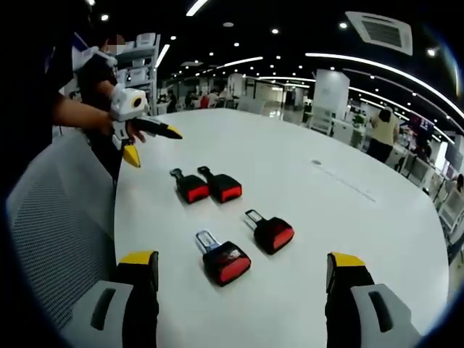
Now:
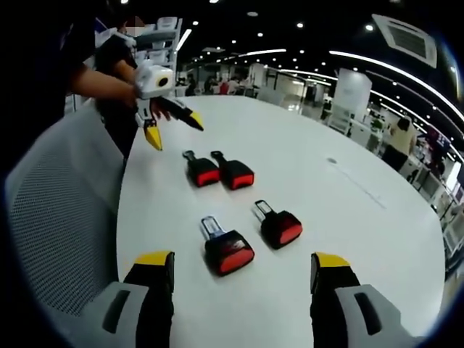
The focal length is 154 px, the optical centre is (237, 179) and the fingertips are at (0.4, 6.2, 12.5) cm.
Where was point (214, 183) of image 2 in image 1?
[204, 198]
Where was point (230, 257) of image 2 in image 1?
[228, 266]
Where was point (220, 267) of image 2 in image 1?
[219, 278]
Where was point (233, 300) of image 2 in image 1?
[236, 307]
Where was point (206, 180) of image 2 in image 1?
[196, 196]
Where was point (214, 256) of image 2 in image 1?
[213, 267]
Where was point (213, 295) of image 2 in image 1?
[216, 304]
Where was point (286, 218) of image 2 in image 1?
[277, 224]
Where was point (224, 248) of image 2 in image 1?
[221, 259]
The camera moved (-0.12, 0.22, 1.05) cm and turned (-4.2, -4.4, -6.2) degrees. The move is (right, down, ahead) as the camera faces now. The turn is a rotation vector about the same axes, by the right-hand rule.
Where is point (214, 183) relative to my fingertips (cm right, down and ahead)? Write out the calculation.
Match in image 1: (204, 198)
Lens distortion: small
With the camera's turn undone = (204, 198) rotated by (4.2, 4.4, 6.2) degrees = (215, 183)
Shift in x = 215 - 214 = 1 px, too small to triangulate
Estimated depth ≈ 30.6 cm
Right of the camera = (x - centre x) · depth / focal length = (214 - 237) · 30.6 / 154 = -4.6 cm
Down from the camera = (y - centre y) · depth / focal length = (183 - 179) · 30.6 / 154 = 0.8 cm
Offset = (right, down, depth) - fingertips = (-4.6, 0.8, 30.6) - (0.4, 6.2, 12.5) = (-5.0, -5.4, 18.1) cm
Would closing now pinch that exact spot? no
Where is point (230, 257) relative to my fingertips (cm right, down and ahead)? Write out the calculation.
Match in image 1: (228, 266)
Lens distortion: too large to triangulate
Estimated depth ≈ 15.9 cm
Right of the camera ≈ -0.8 cm
Down from the camera ≈ 8.8 cm
Offset = (right, down, depth) - fingertips = (-0.8, 8.8, 15.9) - (0.4, 6.2, 12.5) = (-1.2, 2.6, 3.4) cm
Would closing now pinch that exact spot? no
